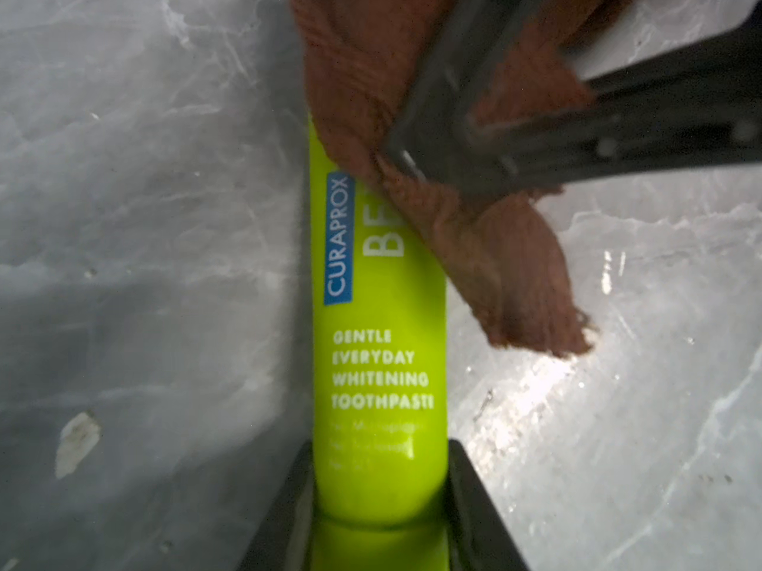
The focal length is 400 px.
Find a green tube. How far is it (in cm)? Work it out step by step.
Position in the image: (377, 274)
Edge pixels: (313, 358), (444, 358)
Span in the image = 444 − 313 = 131 px
Actual span ≈ 3.0 cm
Distance from the camera = focal length × actual span / span in the image = 400 × 3.0 / 131 = 9.2 cm
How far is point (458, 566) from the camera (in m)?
0.08
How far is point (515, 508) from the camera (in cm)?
10.3
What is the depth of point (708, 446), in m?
0.11
